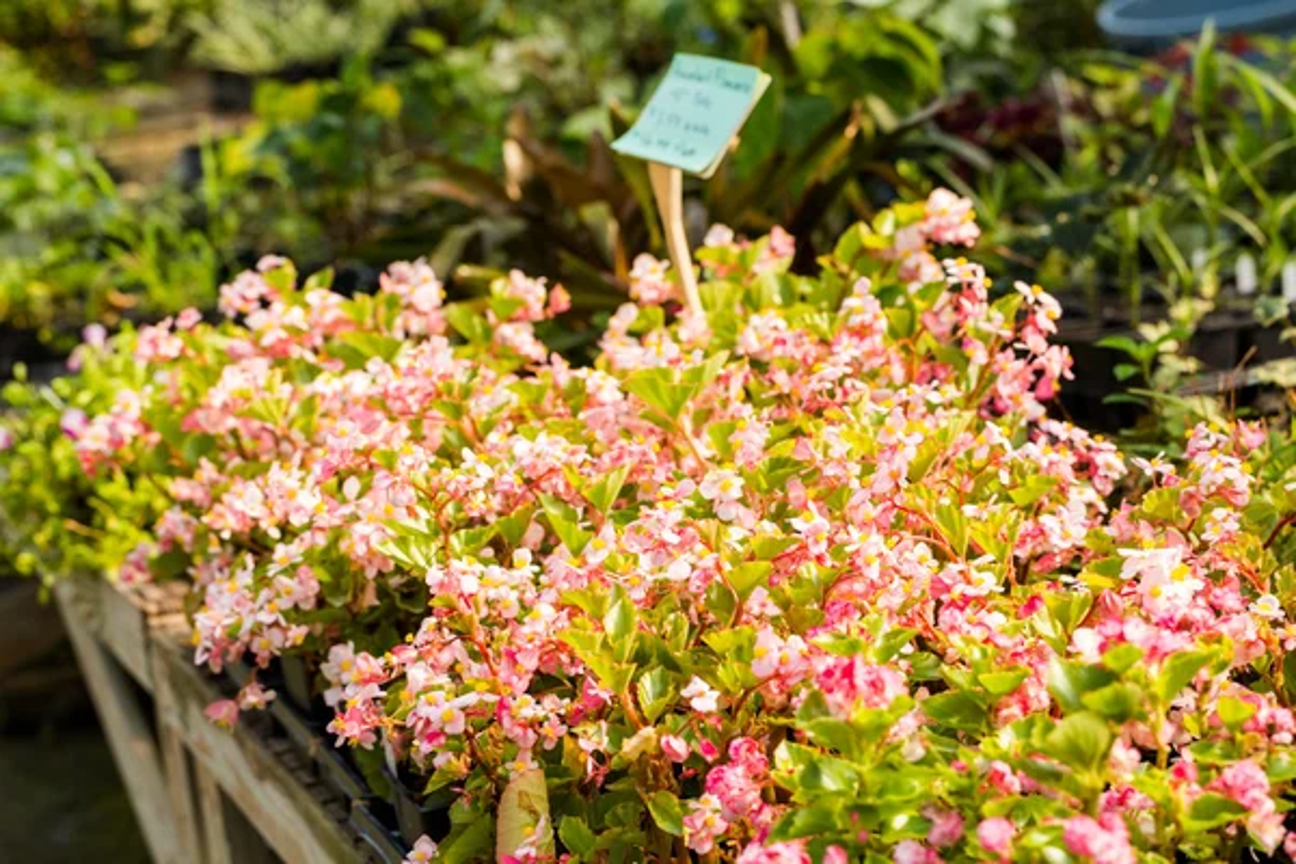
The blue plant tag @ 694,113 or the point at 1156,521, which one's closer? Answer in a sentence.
Weighing the point at 1156,521 against the blue plant tag @ 694,113 for camera distance, the nearer is the point at 1156,521.
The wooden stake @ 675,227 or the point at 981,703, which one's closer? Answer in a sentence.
Weighing the point at 981,703 against the wooden stake @ 675,227 for camera distance, the nearer is the point at 981,703.
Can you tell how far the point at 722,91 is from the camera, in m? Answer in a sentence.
The depth of the point at 722,91 is 1.869 m.
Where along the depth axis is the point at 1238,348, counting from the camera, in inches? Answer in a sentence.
The distance from the camera to the point at 1238,348 is 82.9 in.
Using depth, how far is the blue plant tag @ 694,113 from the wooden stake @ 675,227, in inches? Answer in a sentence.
A string stretched from the blue plant tag @ 694,113 to the wooden stake @ 675,227 would measure 4.0 in.
